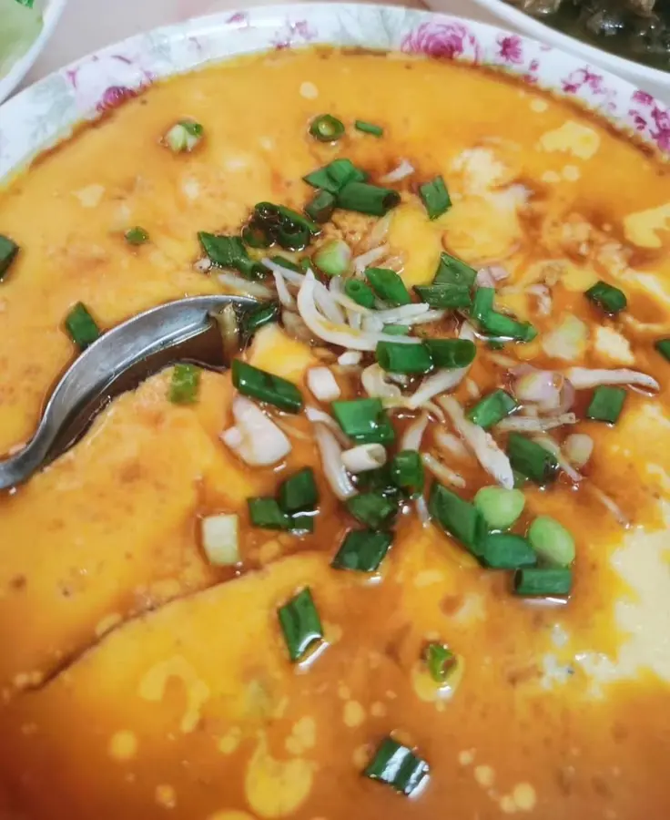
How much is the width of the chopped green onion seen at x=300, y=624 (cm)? 1
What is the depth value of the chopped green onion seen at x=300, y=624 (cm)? 28
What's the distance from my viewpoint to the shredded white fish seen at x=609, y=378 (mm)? 320
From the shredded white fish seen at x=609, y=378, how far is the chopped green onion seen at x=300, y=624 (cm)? 11
